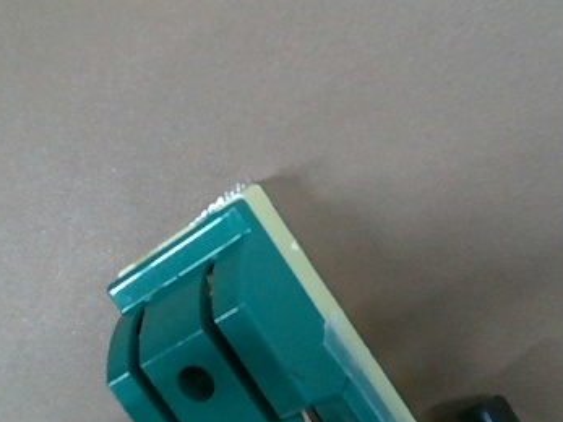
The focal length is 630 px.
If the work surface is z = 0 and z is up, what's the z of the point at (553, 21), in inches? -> 0.0in.
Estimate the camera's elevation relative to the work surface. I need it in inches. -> 6.4in.
